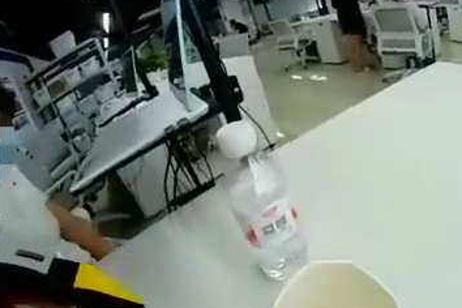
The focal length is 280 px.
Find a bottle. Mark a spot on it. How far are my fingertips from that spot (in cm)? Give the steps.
Where the fingertips would meet: pixel (282, 306), depth ≈ 12.8 cm
Bottle: pixel (266, 214), depth ≈ 23.3 cm
Ahead = object depth - fingertip depth = 23.3 - 12.8 = 10.5 cm
Right of the fingertips ≈ -0.5 cm
Down from the fingertips ≈ -3.8 cm
Total distance = √(ahead² + right² + down²) = √(10.5² + (-0.5)² + (-3.8)²) = 11.2 cm
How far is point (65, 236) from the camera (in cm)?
69.8
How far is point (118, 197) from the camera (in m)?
2.272
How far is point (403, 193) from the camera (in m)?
0.339
